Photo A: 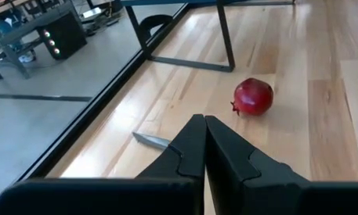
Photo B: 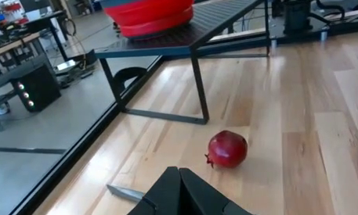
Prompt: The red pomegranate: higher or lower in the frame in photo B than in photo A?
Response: Lower.

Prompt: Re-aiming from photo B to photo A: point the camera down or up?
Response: Down.

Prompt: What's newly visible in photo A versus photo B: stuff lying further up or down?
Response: Down.

